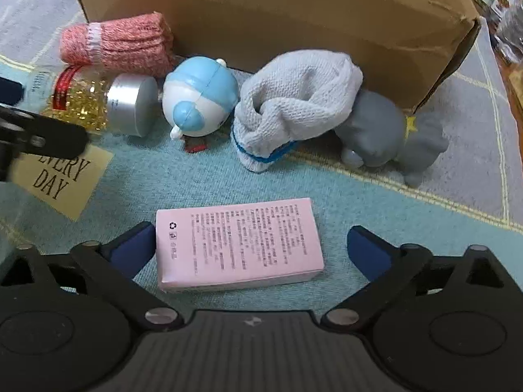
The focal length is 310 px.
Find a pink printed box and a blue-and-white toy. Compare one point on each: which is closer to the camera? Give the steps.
Pink printed box: at (253, 244), depth: about 13.0 cm
Blue-and-white toy: at (200, 93), depth: about 16.9 cm
Compare the depths: 13.0 < 16.9
Answer: pink printed box
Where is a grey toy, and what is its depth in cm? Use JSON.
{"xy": [377, 134], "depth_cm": 16.4}
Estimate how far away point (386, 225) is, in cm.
17.7
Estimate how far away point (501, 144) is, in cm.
21.7
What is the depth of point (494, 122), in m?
0.229
